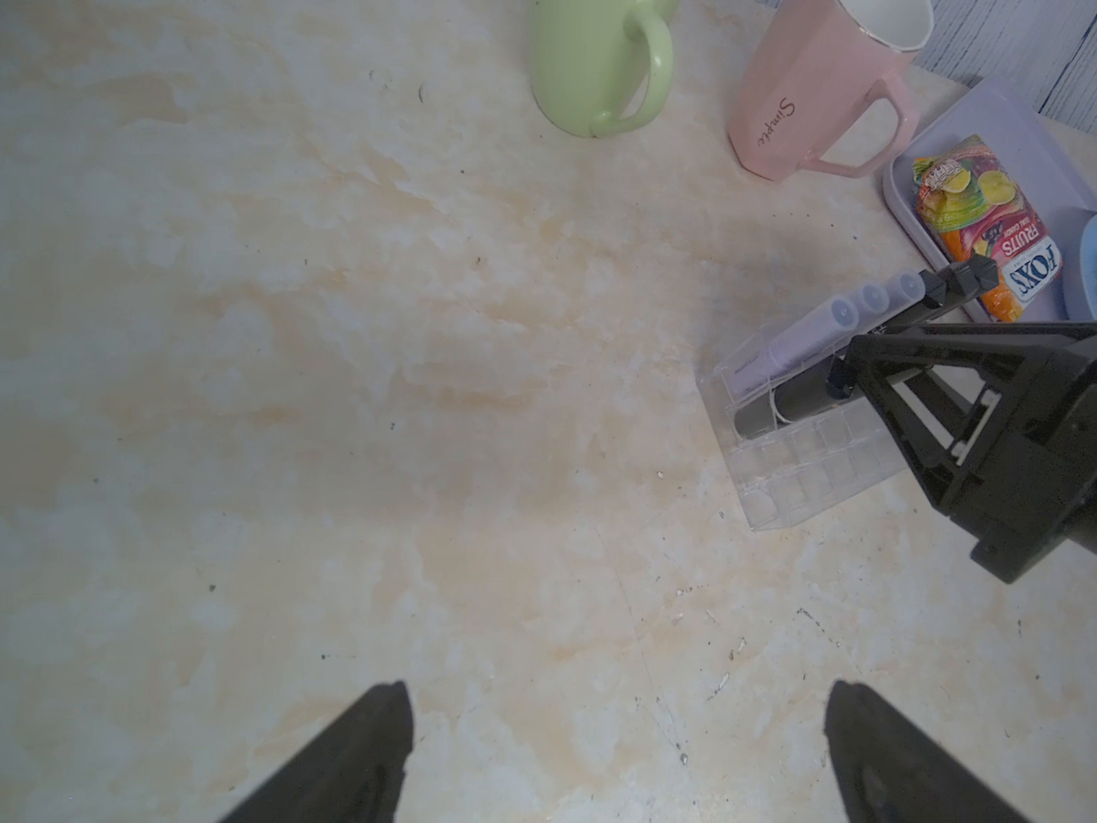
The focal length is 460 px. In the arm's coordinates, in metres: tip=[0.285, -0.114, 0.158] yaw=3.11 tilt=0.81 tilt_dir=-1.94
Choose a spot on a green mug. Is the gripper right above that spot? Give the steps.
Green mug: at (600, 44)
Where the gripper would land: (508, 627)
Offset right in the picture ≈ 0.024 m
Offset up in the picture ≈ 0.278 m
Picture right, in the arm's axes = (cos(yaw), sin(yaw)) = (cos(3.11), sin(3.11)) = (-1.000, 0.032)
Picture up, in the arm's axes = (-sin(yaw), cos(yaw)) = (-0.032, -1.000)
Move = offset right * picture right + offset up * picture up = 0.024 * (-1.000, 0.032) + 0.278 * (-0.032, -1.000) = (-0.033, -0.277) m
Goal = tip + move = (0.285, -0.114) + (-0.033, -0.277) = (0.252, -0.391) m
Length of the move = sqrt((-0.033)^2 + (-0.277)^2) = 0.279 m
Lined up (within 0.02 m)? 0.279 >= 0.02, so no
